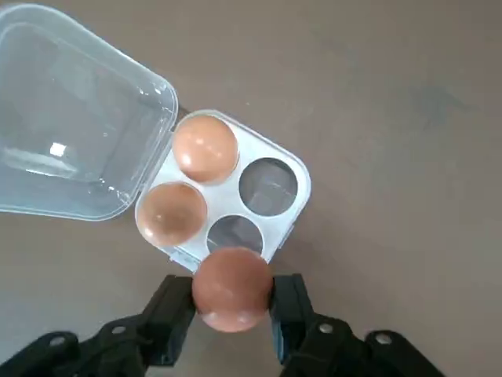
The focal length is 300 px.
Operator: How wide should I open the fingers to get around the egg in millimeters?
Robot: 32 millimeters.
